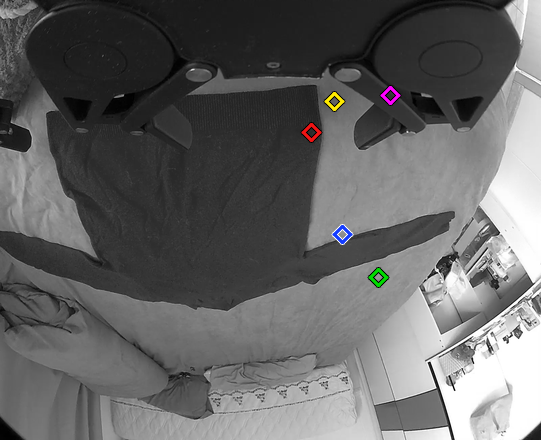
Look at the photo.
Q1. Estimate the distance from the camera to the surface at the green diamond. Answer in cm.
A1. ~70.4 centimeters.

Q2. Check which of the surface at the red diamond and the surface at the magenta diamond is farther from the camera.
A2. The surface at the red diamond.

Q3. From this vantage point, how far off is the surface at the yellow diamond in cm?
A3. ~32.3 centimeters.

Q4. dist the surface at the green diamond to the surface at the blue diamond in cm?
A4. ~29.6 centimeters.

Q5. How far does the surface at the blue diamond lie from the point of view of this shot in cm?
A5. ~52.4 centimeters.

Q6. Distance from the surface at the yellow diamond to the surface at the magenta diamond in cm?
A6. ~28.1 centimeters.

